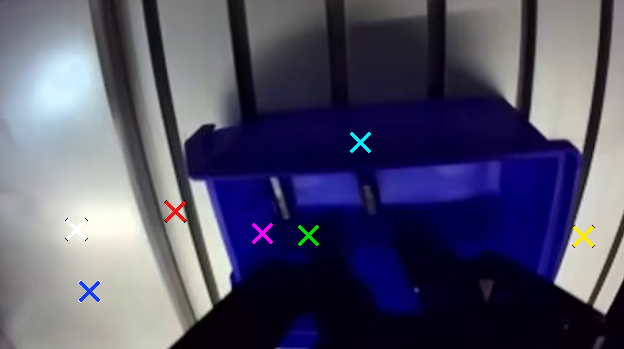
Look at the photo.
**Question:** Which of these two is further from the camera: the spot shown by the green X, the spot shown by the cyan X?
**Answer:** The spot shown by the green X is deeper.

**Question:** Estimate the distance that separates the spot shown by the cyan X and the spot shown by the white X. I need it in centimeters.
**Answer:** I get 23.0 cm.

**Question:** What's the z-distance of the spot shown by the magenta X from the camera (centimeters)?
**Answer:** Maybe 22.5 cm.

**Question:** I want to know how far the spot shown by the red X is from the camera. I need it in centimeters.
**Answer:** 25.1 cm from the camera.

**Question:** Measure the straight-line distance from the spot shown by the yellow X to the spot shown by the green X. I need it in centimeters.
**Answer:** Straight line: 18.7 cm.

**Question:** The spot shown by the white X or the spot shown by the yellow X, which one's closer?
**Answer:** The spot shown by the yellow X is closest.

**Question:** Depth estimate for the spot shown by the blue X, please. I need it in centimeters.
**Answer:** 29.3 cm or so.

